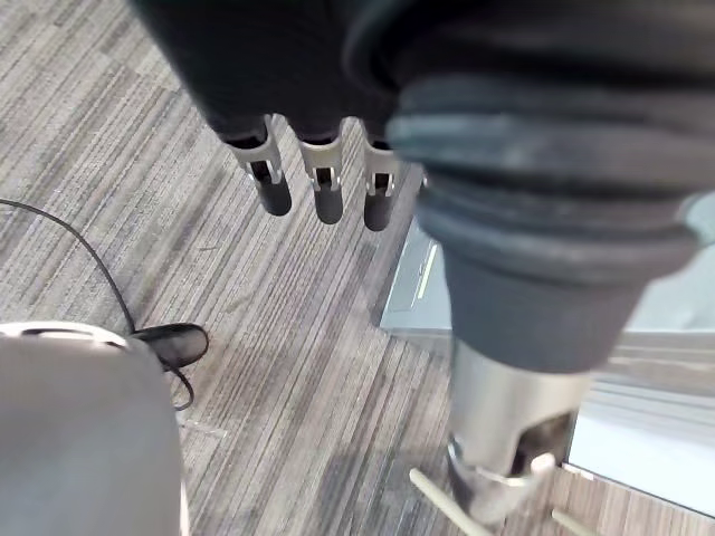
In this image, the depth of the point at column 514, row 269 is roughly 6 cm.
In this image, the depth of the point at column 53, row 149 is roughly 51 cm.
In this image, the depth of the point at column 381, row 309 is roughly 67 cm.
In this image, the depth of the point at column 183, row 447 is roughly 53 cm.
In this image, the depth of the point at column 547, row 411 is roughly 8 cm.
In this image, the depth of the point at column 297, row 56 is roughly 6 cm.
